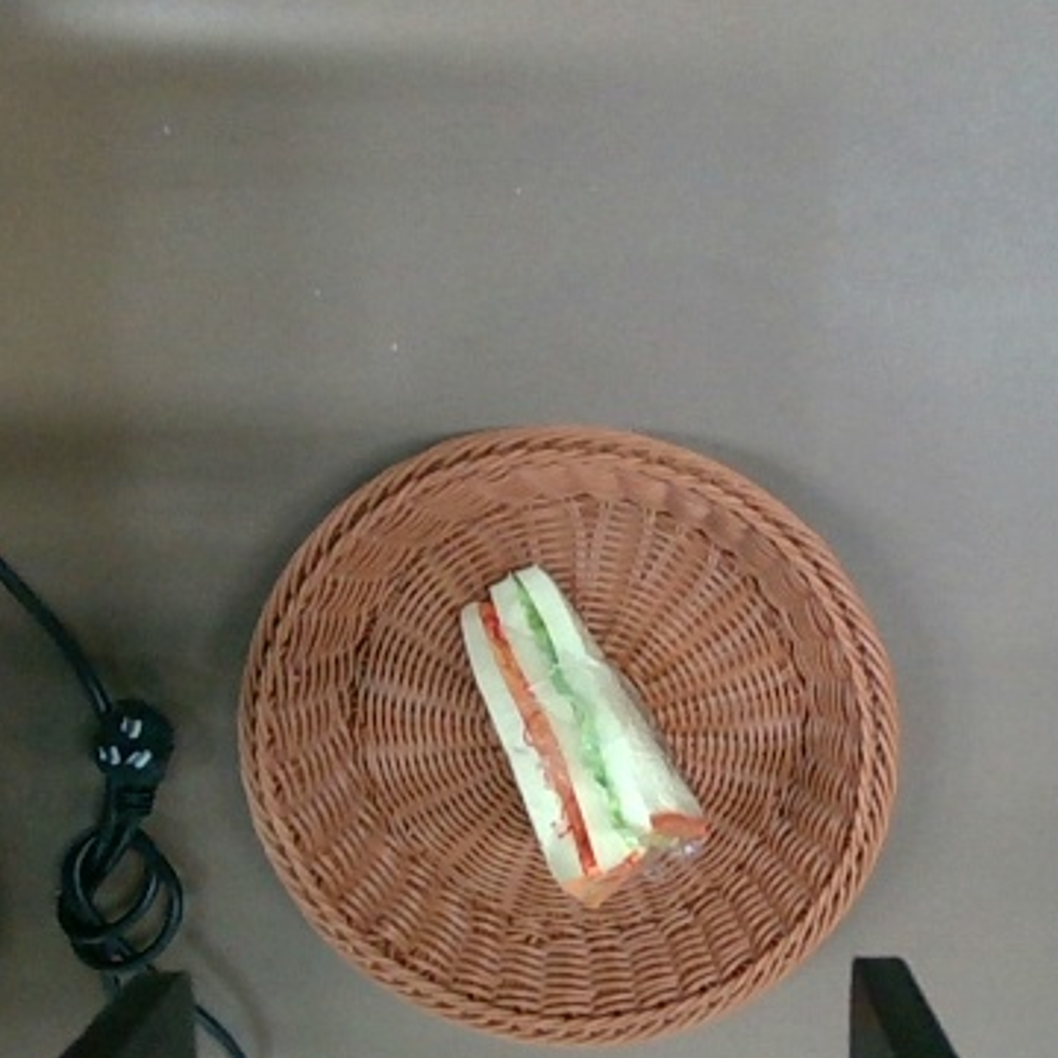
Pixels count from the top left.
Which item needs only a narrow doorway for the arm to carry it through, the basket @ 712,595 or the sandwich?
the sandwich
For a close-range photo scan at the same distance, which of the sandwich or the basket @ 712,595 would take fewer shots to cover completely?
the sandwich
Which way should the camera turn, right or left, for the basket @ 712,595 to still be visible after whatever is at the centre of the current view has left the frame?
right
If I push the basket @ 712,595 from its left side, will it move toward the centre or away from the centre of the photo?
away from the centre
